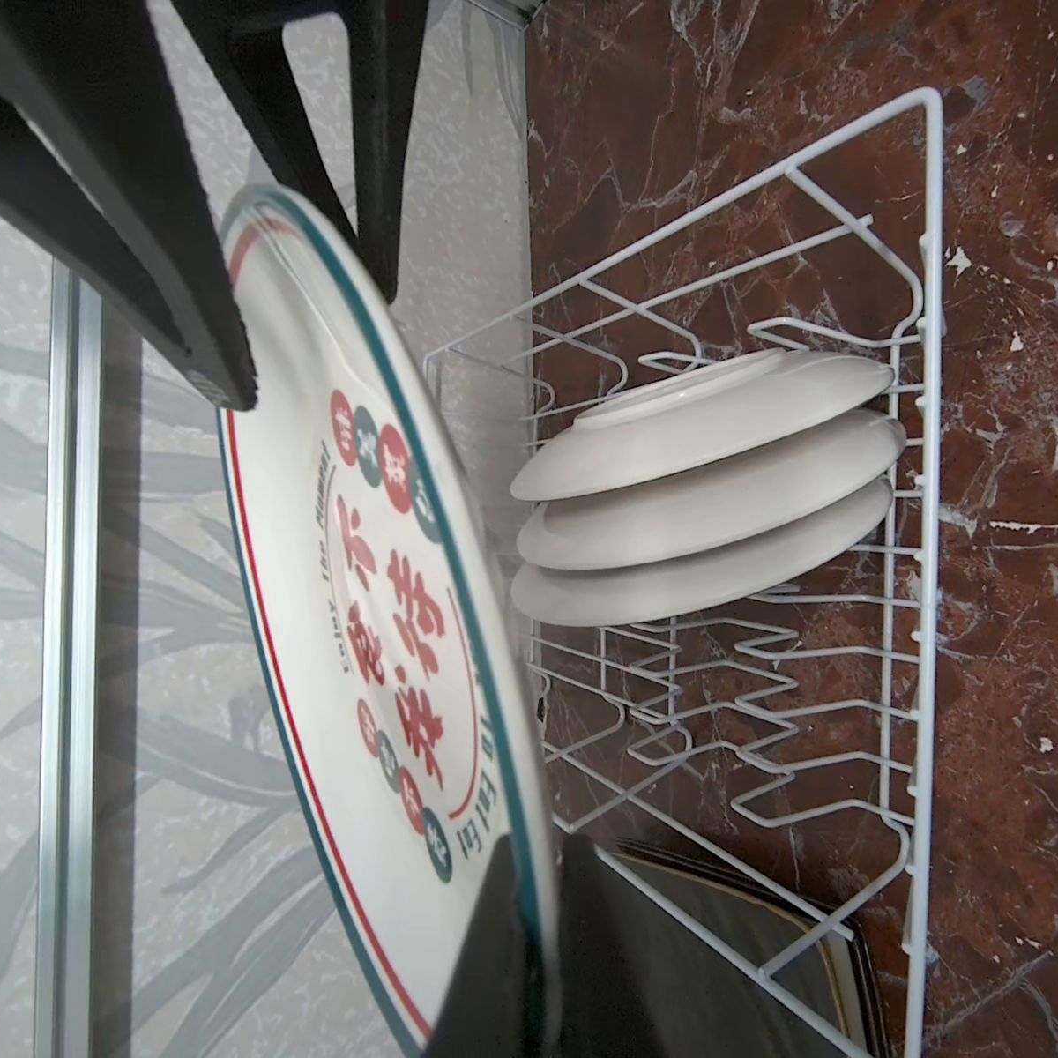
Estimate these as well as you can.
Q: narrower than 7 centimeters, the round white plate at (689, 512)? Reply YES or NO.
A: YES
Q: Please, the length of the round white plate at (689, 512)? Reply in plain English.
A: I make the round white plate at (689, 512) about 17.4 centimeters.
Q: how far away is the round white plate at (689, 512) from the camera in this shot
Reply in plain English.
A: Estimated at 23.0 centimeters.
